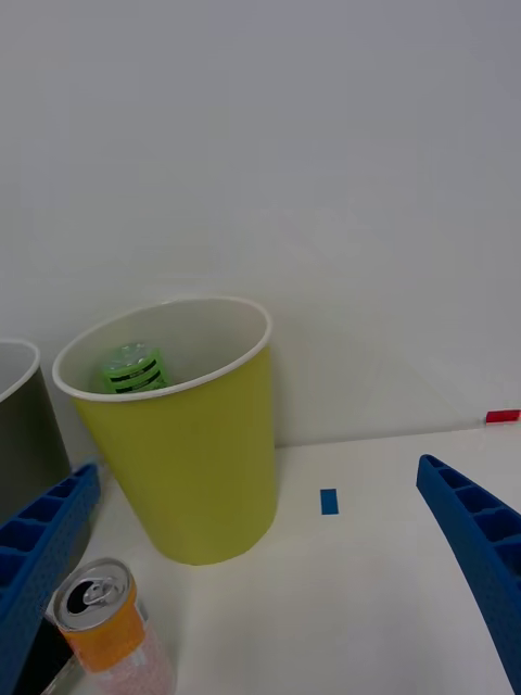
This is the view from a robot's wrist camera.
<question>Can you tell whether the light green bin at (201, 478) is broader than 8.8 inches? Answer in JSON.</question>
<answer>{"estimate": false}</answer>
<question>If you measured the light green bin at (201, 478) with a tape, what would you get along its longest side (inches)? No need to be exact. Answer in JSON.</question>
<answer>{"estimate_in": 11}</answer>
<question>Which is further into the scene, the light green bin at (201, 478) or the green bottle at (134, 367)? Answer in JSON.</question>
<answer>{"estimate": "green bottle"}</answer>
